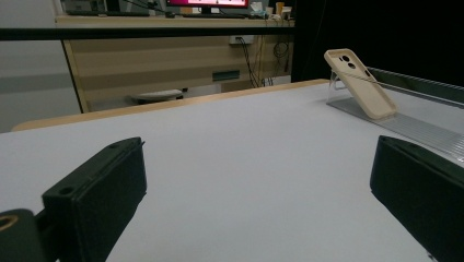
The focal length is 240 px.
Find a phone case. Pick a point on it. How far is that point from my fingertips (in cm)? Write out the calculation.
Where the fingertips would meet: pixel (253, 144), depth ≈ 11.2 cm
Phone case: pixel (375, 103), depth ≈ 44.0 cm
Ahead = object depth - fingertip depth = 44.0 - 11.2 = 32.8 cm
Right of the fingertips ≈ 25.9 cm
Down from the fingertips ≈ -5.8 cm
Total distance = √(ahead² + right² + down²) = √(32.8² + 25.9² + (-5.8)²) = 42.2 cm
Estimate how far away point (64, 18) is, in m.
1.107
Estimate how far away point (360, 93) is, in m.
0.438
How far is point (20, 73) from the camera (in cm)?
110.4
